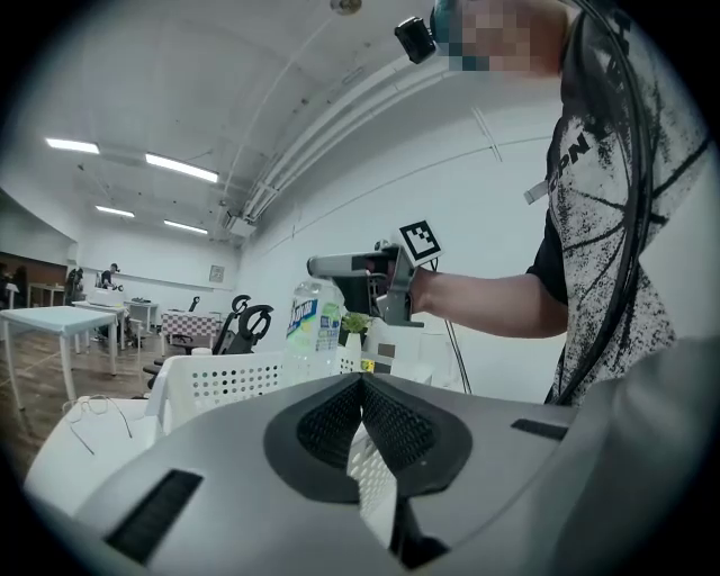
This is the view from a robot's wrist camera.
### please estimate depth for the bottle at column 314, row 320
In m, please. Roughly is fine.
About 0.17 m from the camera.

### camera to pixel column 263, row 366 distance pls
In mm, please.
Somewhere near 277 mm.

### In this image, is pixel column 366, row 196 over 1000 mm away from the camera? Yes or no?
yes

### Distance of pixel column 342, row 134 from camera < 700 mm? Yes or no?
no

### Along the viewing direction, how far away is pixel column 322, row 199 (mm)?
Its depth is about 2030 mm.

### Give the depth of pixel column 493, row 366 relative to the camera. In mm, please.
Maybe 715 mm.

